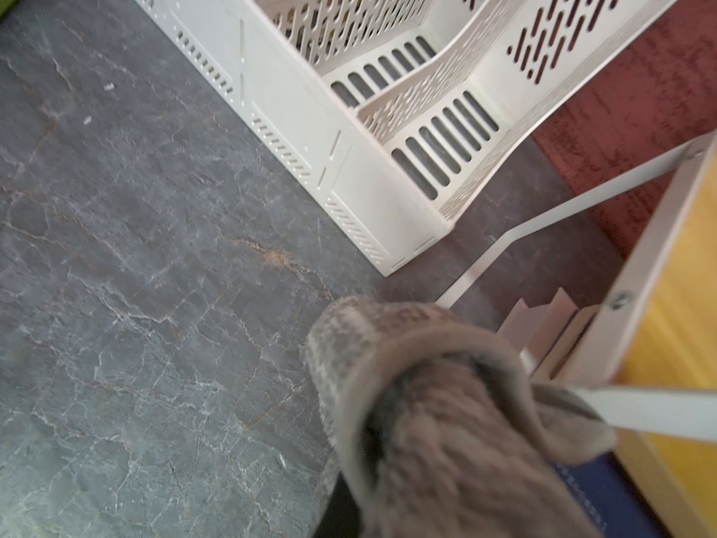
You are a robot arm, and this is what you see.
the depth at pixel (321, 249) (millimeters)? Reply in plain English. Seen from the camera, pixel (321, 249) lies at a depth of 234 mm.
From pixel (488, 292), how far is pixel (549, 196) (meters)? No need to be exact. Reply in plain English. The Euclidean distance from pixel (488, 292) to pixel (549, 196) measures 0.17 m.
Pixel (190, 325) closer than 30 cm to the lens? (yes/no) Yes
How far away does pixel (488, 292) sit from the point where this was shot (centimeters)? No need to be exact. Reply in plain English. The camera is separated from pixel (488, 292) by 28 cm.
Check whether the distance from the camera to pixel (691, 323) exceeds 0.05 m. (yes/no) Yes
